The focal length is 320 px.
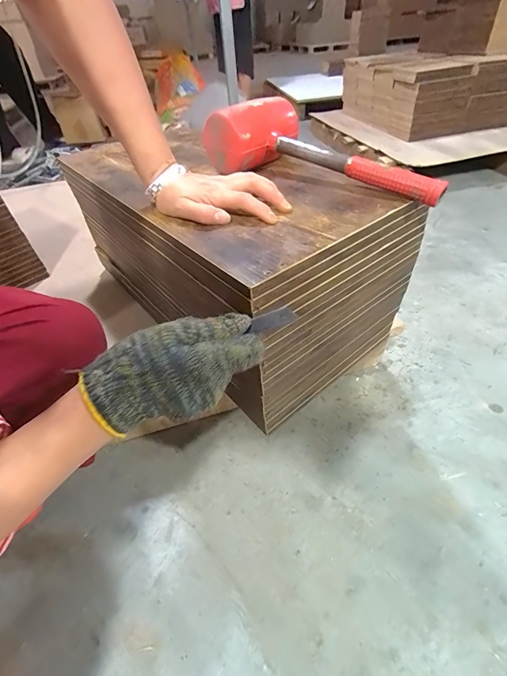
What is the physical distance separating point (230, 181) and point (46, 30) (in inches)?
7.81

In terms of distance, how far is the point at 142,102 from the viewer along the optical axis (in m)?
0.328

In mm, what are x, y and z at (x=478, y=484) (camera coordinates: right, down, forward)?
(357, 232, 507)

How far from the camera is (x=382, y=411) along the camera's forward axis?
61.2cm

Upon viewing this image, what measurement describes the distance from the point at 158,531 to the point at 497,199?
1.573 metres

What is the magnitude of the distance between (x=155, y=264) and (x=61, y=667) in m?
0.521

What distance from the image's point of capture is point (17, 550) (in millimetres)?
490

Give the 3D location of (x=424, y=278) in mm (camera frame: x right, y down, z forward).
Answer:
(491, -172, 921)

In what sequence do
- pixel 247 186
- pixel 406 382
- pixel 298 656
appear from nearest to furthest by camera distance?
1. pixel 247 186
2. pixel 298 656
3. pixel 406 382

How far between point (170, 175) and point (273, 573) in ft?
1.757

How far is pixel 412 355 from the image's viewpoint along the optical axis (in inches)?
27.91

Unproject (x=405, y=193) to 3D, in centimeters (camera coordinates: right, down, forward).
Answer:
(16.7, -15.8, 35.1)

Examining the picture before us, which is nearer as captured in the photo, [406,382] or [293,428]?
[293,428]

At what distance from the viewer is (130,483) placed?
553 millimetres

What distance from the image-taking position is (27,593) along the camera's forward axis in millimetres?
455

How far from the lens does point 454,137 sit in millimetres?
1430

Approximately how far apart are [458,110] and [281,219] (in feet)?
5.571

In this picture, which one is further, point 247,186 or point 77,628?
point 77,628

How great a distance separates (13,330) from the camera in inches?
13.24

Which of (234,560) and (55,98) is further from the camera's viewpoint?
(55,98)

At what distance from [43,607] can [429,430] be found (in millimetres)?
657

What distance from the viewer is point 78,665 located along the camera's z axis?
1.305 feet

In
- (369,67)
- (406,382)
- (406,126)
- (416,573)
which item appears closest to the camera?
(416,573)
